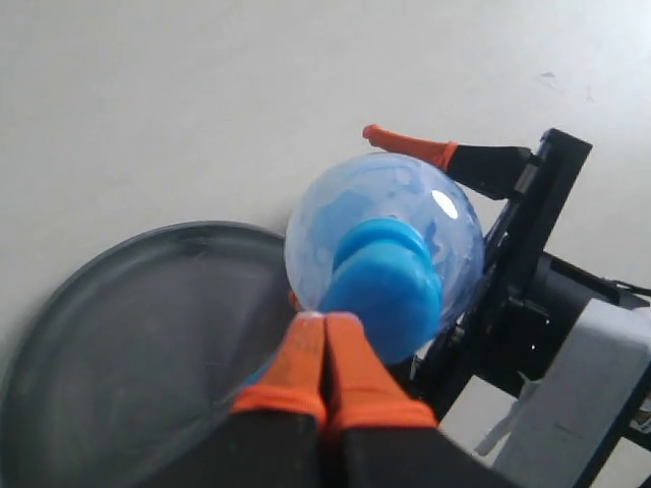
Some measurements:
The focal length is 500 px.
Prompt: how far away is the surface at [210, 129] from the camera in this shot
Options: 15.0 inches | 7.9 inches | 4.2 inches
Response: 15.0 inches

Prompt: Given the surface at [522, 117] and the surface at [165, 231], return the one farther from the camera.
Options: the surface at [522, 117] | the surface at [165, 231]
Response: the surface at [522, 117]

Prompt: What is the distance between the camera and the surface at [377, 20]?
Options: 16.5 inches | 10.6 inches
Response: 16.5 inches

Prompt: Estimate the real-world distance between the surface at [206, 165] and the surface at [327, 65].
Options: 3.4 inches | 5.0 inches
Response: 5.0 inches

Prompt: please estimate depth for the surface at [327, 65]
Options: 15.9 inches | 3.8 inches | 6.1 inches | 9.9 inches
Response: 15.9 inches

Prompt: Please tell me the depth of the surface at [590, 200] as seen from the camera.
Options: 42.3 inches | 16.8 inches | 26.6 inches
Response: 16.8 inches

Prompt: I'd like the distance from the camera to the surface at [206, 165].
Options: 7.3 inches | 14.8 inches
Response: 14.8 inches

